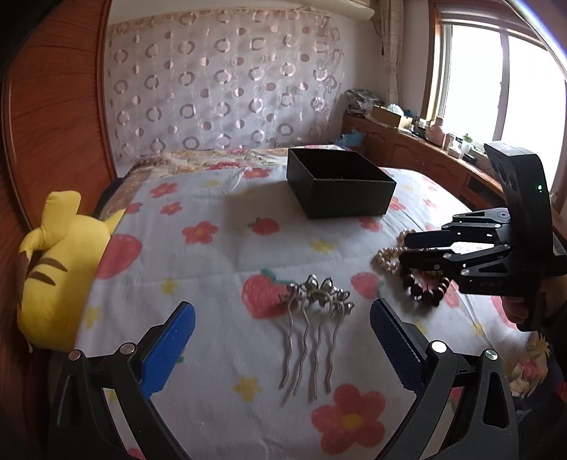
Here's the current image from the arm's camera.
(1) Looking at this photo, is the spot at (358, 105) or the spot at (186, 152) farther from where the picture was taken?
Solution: The spot at (358, 105)
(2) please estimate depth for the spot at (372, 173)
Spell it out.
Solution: Twelve inches
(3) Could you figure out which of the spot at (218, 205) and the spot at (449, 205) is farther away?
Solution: The spot at (449, 205)
